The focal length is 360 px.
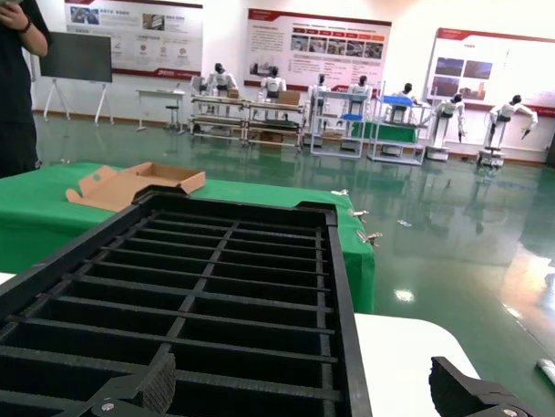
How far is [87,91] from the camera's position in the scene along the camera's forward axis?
305.54 inches

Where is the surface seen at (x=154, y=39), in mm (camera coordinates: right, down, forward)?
(-2601, -3569, 7553)

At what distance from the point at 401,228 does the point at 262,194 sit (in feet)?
8.004

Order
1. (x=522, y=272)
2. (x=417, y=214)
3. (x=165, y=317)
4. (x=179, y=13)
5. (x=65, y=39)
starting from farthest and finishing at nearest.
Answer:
(x=179, y=13)
(x=65, y=39)
(x=417, y=214)
(x=522, y=272)
(x=165, y=317)

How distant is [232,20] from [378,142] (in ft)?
13.060

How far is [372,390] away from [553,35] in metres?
10.034

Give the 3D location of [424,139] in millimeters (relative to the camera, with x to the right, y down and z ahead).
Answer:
(3147, -1486, 7615)

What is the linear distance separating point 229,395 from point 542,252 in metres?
3.781

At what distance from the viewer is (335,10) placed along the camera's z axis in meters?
7.429

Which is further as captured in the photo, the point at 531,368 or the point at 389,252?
the point at 389,252

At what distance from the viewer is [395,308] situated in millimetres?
2078

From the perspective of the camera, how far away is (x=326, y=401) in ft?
0.852

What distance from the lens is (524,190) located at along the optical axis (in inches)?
224.36

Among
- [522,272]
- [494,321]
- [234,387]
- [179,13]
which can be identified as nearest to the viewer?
[234,387]

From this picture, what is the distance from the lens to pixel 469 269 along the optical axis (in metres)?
2.676

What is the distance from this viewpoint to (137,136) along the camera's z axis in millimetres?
6599

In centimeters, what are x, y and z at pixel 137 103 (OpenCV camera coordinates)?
(-307.8, -230.1, 784.9)

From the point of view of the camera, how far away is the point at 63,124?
7.082 metres

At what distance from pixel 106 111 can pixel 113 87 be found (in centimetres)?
57.1

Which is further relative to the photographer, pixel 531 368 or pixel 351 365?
pixel 531 368

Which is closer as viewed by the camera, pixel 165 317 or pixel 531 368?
pixel 165 317

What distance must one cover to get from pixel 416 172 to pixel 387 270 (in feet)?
13.353

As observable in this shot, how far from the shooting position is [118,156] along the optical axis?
490.6cm
